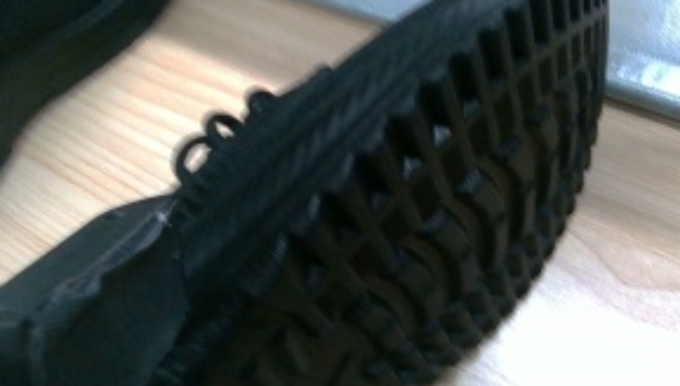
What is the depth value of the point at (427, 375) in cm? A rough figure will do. about 15 cm
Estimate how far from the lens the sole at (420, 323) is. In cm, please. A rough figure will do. about 13 cm
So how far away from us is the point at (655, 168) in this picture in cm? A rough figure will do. about 19 cm
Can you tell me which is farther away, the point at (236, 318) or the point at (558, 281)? the point at (558, 281)
